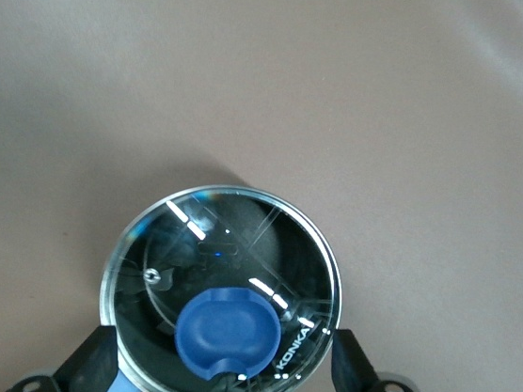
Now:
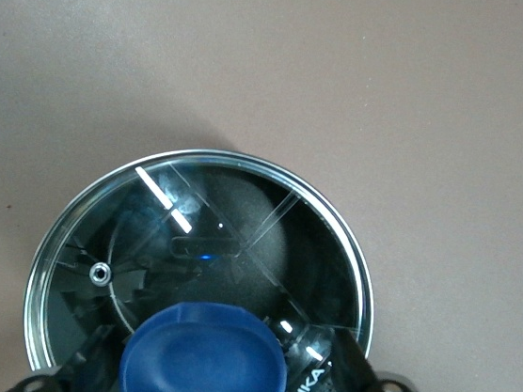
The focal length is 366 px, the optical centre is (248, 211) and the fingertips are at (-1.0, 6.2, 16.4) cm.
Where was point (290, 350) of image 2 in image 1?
[284, 316]
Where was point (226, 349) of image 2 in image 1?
[242, 316]
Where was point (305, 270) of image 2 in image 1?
[292, 261]
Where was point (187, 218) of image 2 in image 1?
[203, 231]
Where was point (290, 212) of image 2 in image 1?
[277, 218]
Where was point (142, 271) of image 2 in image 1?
[171, 269]
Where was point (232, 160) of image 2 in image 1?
[232, 190]
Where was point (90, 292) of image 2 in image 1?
[135, 289]
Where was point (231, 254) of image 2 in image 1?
[238, 253]
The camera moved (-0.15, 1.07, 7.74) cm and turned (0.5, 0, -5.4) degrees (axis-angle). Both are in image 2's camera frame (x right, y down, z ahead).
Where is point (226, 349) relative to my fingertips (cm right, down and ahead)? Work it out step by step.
Match in image 1: (242, 316)
Lens distortion: small
Corrected for the turn = (242, 316) rotated by (-0.5, 0, 5.4) degrees = (232, 318)
Parallax in y = 318 - 349 = -31 px
Pixels from centre = 318 - 211 = 107 px
Depth = (focal length * move down - pixels from centre * move ahead) / parallax = (366 * 1.07 - 107 * 7.74) / (-31) = (391.62 - 828.18) / (-31) = -436.56 / (-31) = 14.1 cm
Right of the camera = (x - centre x) * depth / focal length = (226 - 248) * 14.1 / 366 = -0.8 cm
Down from the camera = (y - centre y) * depth / focal length = (349 - 211) * 14.1 / 366 = 5.3 cm
Offset = (right, down, depth) - fingertips = (-0.8, 5.3, 14.1) - (-1.0, 6.2, 16.4) = (0.2, -0.9, -2.3) cm
If I closed now, would that point be between the fingertips? maybe
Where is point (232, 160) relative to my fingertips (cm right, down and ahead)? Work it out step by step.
Match in image 1: (232, 190)
Lens distortion: small
Corrected for the turn = (232, 190) rotated by (-0.5, 0, 5.4) degrees = (234, 192)
Parallax in y = 192 - 160 = 32 px
Pixels from centre = 192 - 211 = -19 px
Depth = (focal length * move down - pixels from centre * move ahead) / parallax = (366 * 1.07 - (-19) * 7.74) / 32 = (391.62 - (-147.06)) / 32 = 538.68 / 32 = 16.8 cm
Right of the camera = (x - centre x) * depth / focal length = (232 - 248) * 16.8 / 366 = -0.7 cm
Down from the camera = (y - centre y) * depth / focal length = (160 - 211) * 16.8 / 366 = -2.3 cm
Offset = (right, down, depth) - fingertips = (-0.7, -2.3, 16.8) - (-1.0, 6.2, 16.4) = (0.3, -8.5, 0.4) cm
If I closed now, would that point be between the fingertips? no
